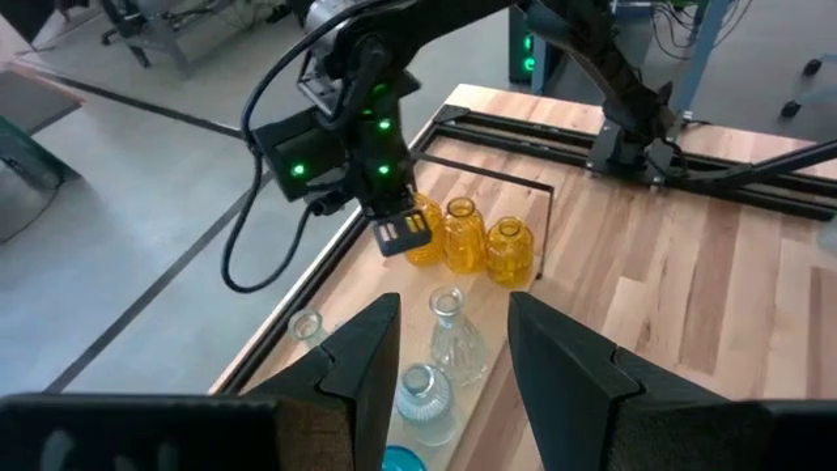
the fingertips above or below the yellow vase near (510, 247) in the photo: below
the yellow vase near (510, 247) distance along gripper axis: 0.39m
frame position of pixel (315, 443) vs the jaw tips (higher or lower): lower
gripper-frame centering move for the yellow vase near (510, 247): 0.10m to the right and 0.13m down
